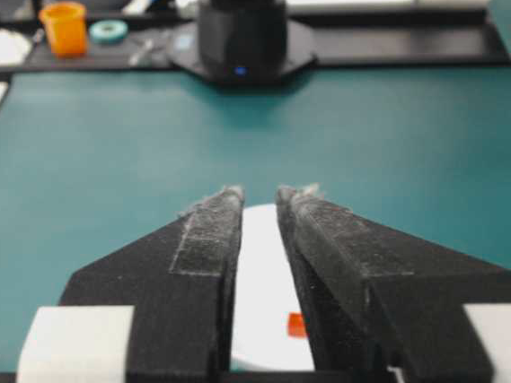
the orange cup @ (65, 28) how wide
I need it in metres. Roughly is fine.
about 0.06 metres
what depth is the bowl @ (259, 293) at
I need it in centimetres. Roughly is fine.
about 47 centimetres
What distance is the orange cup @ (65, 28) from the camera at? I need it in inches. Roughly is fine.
about 31 inches
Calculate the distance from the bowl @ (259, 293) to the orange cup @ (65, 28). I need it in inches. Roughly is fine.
about 20 inches
